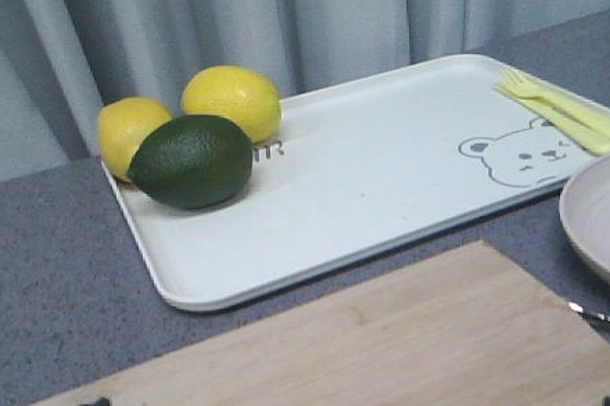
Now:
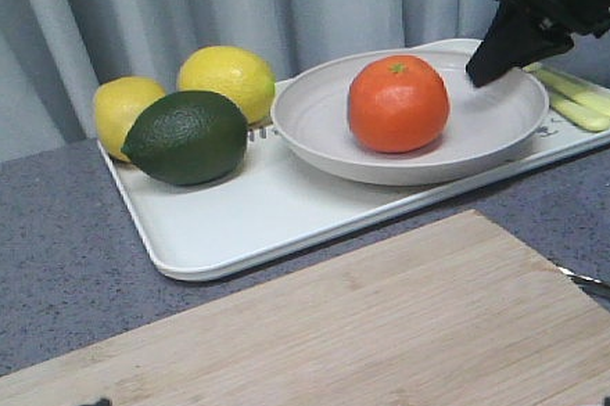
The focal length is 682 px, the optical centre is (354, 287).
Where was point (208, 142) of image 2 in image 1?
[214, 166]
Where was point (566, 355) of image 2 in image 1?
[577, 398]
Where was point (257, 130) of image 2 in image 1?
[261, 150]
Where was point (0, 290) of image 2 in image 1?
[5, 317]
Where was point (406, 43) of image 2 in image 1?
[412, 56]
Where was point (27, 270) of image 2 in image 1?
[31, 297]
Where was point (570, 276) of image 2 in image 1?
[581, 313]
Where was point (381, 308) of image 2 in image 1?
[390, 344]
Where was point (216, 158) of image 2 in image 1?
[222, 182]
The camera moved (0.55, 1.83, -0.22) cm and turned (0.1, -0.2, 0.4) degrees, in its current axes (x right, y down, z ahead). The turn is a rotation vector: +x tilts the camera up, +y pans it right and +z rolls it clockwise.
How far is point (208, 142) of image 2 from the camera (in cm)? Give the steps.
Match in image 1: (214, 166)
Lens distortion: small
Corrected for the turn = (214, 166) rotated by (-0.1, 0.2, -0.4) degrees = (216, 168)
Parallax in y = 168 - 142 = 26 px
Pixels from centre = 168 - 287 = -119 px
Depth = (focal length · move down - pixels from centre · move ahead) / parallax = (682 · 1.83 - (-119) · (-0.22)) / 26 = (1248.06 - 26.18) / 26 = 1221.88 / 26 = 47.0 cm
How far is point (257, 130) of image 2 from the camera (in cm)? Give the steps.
Match in image 1: (261, 150)
Lens distortion: small
Corrected for the turn = (261, 150) rotated by (-0.1, 0.2, -0.4) degrees = (263, 152)
Parallax in y = 152 - 130 = 22 px
Pixels from centre = 152 - 287 = -135 px
Depth = (focal length · move down - pixels from centre · move ahead) / parallax = (682 · 1.83 - (-135) · (-0.22)) / 22 = (1248.06 - 29.7) / 22 = 1218.36 / 22 = 55.4 cm
